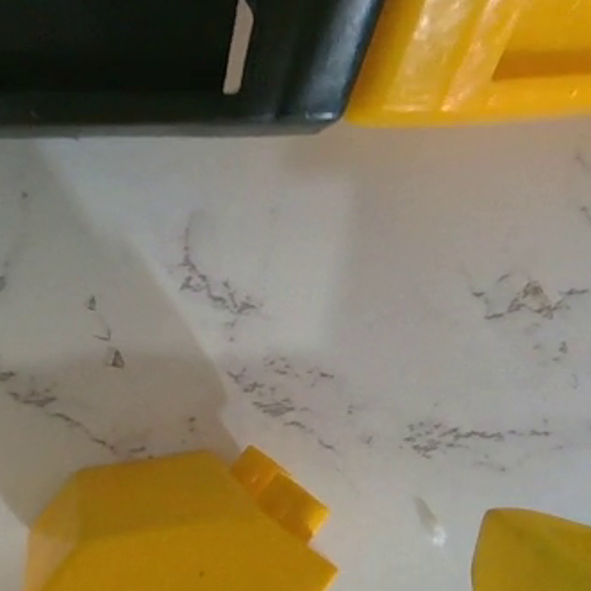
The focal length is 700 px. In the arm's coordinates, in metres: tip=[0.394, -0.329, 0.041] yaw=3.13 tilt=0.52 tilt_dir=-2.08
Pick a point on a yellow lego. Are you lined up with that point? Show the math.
Yellow lego: at (174, 588)
Going straight down, the gripper lands at: (224, 543)
Gap right in the picture ≈ -0.008 m
Gap up in the picture ≈ -0.003 m
Picture right, in the arm's axes = (cos(yaw), sin(yaw)) = (cos(3.13), sin(3.13)) = (-1.000, 0.012)
Picture up, in the arm's axes = (-sin(yaw), cos(yaw)) = (-0.012, -1.000)
Move = gap right × picture right + gap up × picture up = -0.008 × (-1.000, 0.012) + (-0.003) × (-0.012, -1.000) = (0.008, 0.003) m
Goal = tip + move = (0.394, -0.329) + (0.008, 0.003) = (0.402, -0.326) m
Length of the move = √(0.008² + 0.003²) = 0.009 m
Lined up (within 0.02 m)? 0.009 < 0.02, so yes
